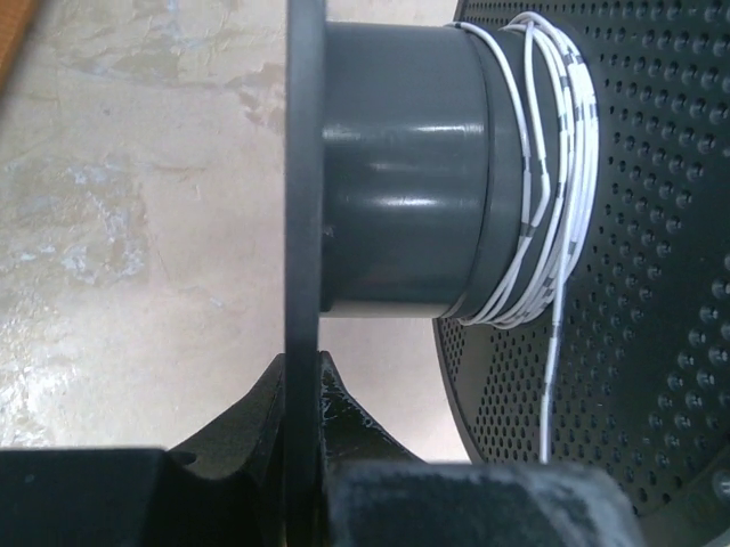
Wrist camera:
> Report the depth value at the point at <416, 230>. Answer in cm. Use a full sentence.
The range from the camera to the point at <416, 230> is 11.0 cm.
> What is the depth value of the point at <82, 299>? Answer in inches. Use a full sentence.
The point at <82, 299> lies at roughly 11.1 in from the camera.
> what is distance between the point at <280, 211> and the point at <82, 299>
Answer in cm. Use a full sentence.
The actual distance between the point at <280, 211> and the point at <82, 299> is close to 13.8 cm.
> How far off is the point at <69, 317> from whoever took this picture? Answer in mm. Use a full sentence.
From the lens, the point at <69, 317> is about 278 mm away.
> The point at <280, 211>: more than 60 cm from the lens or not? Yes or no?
No
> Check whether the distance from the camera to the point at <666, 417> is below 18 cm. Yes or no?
Yes
